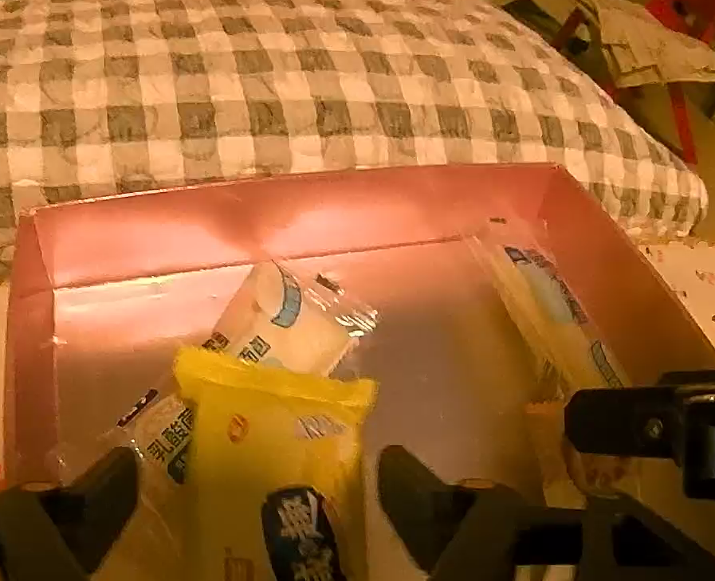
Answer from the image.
(1) Say the depth of the white wrapped snack located at <279, 324>.
Solution: 20.6 cm.
(2) Is the checked cushion located at <183, 97> at a shallower depth than the yellow snack pack located at <283, 488>?
Solution: No.
(3) Does the spot at <360, 24> sit beyond the 50 cm mark from the camera?
Solution: No.
(4) Depth estimate for the pink box located at <287, 213>, please.
Solution: 25.1 cm.
(5) The spot at <356, 264> is how far from the camera?
Solution: 27.1 cm.
(6) Find the distance between the spot at <468, 251> and the pink box located at <287, 213>.
Solution: 9.5 cm.
(7) Estimate, in the real 3D scene, the distance from the yellow snack pack located at <283, 488> to the checked cushion located at <183, 97>.
Solution: 18.2 cm.
(8) If I drew a straight line from the spot at <136, 49> to the long wrapped stick snack located at <554, 312>, how long would it be?
Solution: 22.3 cm.
